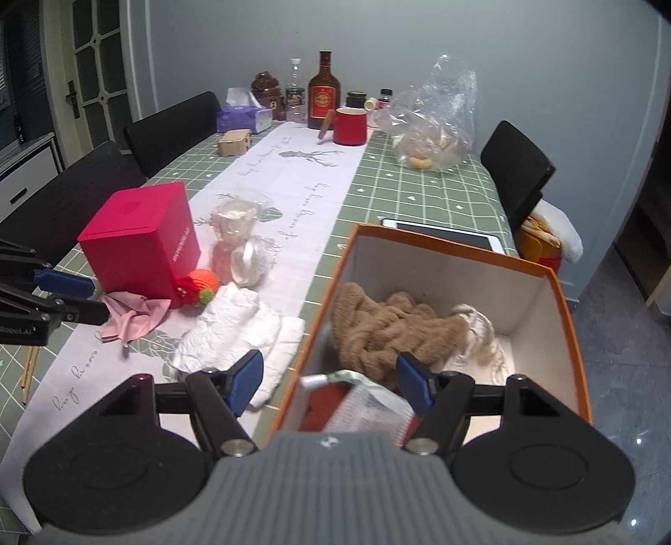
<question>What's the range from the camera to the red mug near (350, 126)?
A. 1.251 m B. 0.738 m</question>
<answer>B</answer>
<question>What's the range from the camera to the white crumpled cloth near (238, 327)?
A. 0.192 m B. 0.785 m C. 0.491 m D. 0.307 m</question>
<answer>D</answer>
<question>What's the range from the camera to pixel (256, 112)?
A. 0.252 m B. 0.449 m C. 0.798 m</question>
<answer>C</answer>
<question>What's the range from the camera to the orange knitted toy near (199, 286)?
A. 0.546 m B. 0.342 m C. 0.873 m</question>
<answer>B</answer>
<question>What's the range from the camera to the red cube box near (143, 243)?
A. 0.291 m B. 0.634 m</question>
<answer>A</answer>
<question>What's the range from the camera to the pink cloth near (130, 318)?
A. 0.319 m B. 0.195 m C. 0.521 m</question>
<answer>A</answer>
